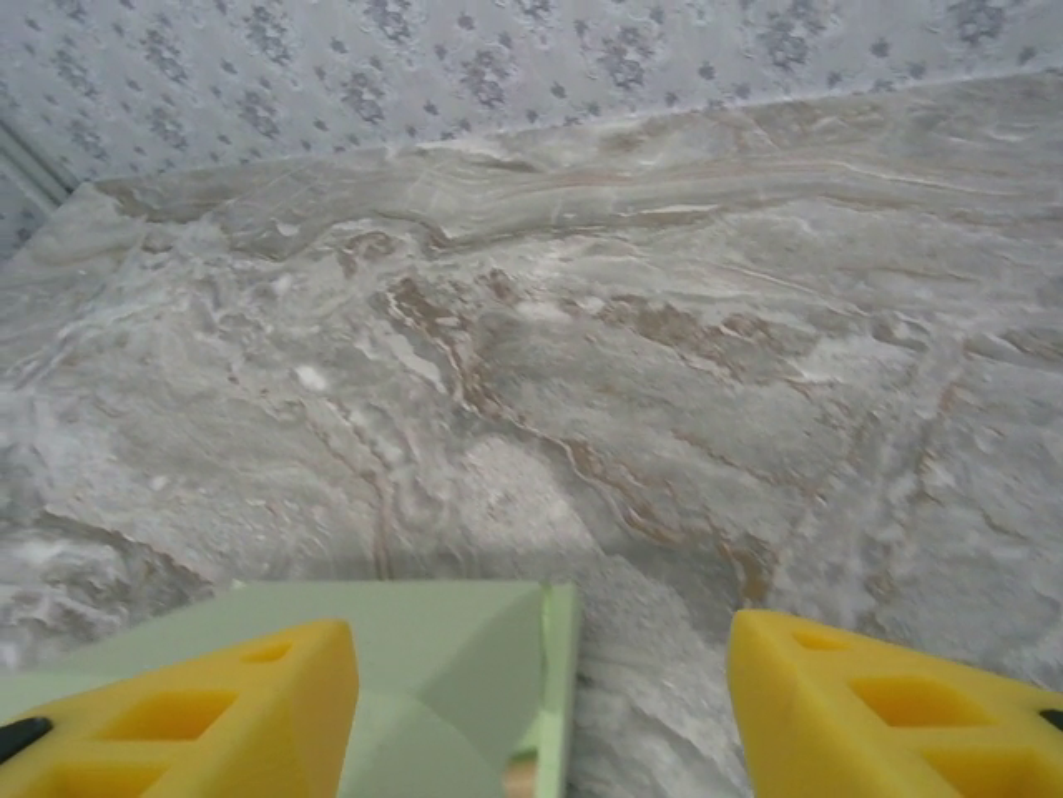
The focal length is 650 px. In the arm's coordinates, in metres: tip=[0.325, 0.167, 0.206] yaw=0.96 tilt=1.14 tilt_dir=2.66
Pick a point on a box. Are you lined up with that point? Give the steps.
Box: pixel (449, 665)
Where the gripper would land if it went straight down: below the picture
Gap right in the picture: about -0.044 m
Gap up in the picture: about 0.021 m
Picture right, in the arm's axes = (cos(yaw), sin(yaw)) = (cos(0.96), sin(0.96)) = (0.574, 0.819)
Picture up, in the arm's axes = (-sin(yaw), cos(yaw)) = (-0.819, 0.574)
Move = gap right * picture right + gap up * picture up = -0.044 * (0.574, 0.819) + 0.021 * (-0.819, 0.574) = (-0.042, -0.024) m
Goal = tip + move = (0.325, 0.167) + (-0.042, -0.024) = (0.283, 0.143) m
Distance to move = sqrt((-0.042)^2 + (-0.024)^2) = 0.048 m
Lined up (within 0.02 m)? 0.048 >= 0.02, so no
